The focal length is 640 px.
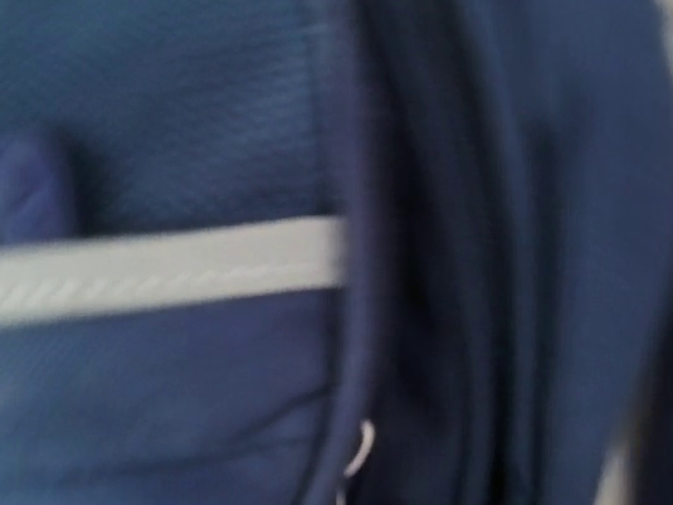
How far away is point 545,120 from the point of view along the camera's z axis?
0.14m

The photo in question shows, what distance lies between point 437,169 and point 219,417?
6.8 cm

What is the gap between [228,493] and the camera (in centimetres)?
12.0

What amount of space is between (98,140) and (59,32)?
2.5 centimetres

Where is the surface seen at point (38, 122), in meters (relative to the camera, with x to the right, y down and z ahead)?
(-0.059, -0.026, 0.119)

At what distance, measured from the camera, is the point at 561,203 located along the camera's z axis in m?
0.13

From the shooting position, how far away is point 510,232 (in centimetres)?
13.5

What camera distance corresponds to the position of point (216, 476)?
12.1 centimetres

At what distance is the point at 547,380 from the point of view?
13.0cm

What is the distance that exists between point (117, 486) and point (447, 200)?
89 mm

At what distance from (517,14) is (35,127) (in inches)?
4.23

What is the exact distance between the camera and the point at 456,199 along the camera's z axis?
0.14m

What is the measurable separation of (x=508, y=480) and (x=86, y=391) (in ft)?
0.30

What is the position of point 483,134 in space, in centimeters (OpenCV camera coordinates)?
(3.2, -2.6, 13.6)

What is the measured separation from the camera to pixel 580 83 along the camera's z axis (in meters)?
0.14

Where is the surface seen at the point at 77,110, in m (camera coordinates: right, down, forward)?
(-0.051, -0.028, 0.119)

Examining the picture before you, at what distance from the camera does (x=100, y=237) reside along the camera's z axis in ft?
0.39
